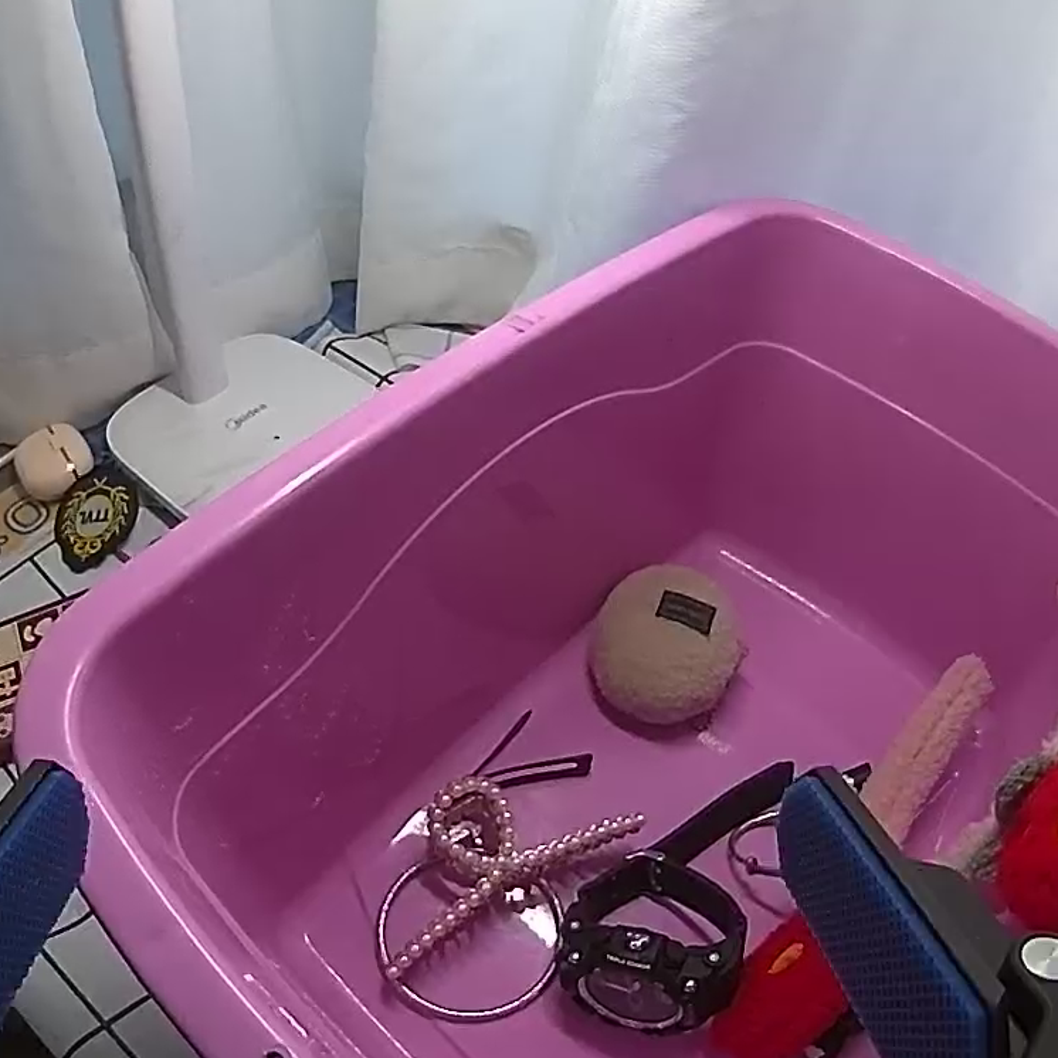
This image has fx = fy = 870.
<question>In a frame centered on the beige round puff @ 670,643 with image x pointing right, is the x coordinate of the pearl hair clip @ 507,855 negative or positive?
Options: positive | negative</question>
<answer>negative</answer>
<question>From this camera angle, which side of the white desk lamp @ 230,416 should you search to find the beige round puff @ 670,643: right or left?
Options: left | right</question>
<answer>right</answer>
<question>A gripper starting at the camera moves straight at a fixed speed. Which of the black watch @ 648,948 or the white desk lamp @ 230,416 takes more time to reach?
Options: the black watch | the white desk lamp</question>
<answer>the white desk lamp</answer>
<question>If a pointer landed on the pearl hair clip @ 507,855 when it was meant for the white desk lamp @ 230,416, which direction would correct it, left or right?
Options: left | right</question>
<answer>left</answer>
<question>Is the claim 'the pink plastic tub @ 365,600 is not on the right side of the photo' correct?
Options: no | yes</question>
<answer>yes</answer>
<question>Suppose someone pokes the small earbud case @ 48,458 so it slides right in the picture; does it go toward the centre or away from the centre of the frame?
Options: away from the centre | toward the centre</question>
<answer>toward the centre</answer>
